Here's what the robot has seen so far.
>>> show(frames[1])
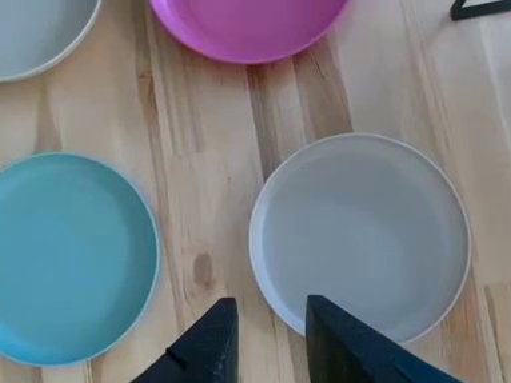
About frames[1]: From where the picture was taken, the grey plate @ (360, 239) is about 38.6cm away.
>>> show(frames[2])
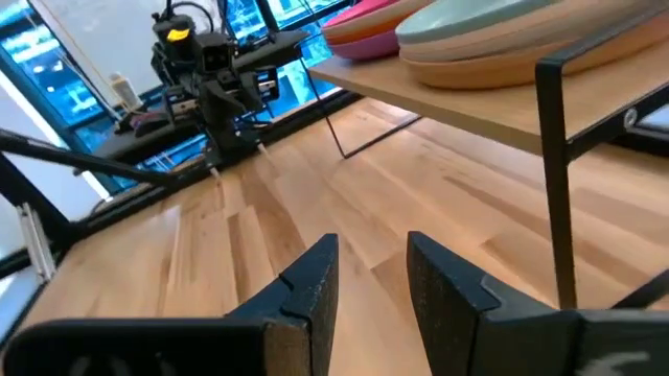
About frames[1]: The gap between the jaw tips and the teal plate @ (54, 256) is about 33.3cm.
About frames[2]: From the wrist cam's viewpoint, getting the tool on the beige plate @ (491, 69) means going up.
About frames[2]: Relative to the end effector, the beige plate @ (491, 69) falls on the right.
